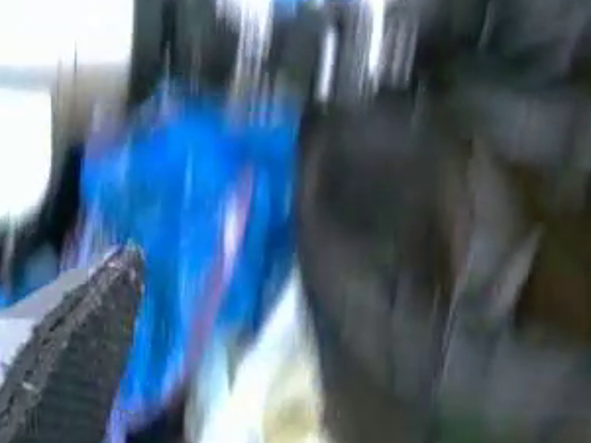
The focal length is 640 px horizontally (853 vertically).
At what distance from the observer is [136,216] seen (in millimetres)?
682

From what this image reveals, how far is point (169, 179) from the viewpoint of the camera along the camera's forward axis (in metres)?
0.693

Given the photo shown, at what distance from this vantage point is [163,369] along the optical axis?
0.658m

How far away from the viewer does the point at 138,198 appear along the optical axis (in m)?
0.683

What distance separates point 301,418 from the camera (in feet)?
2.302

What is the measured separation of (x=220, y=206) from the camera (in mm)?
708

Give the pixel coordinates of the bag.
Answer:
(574,234)
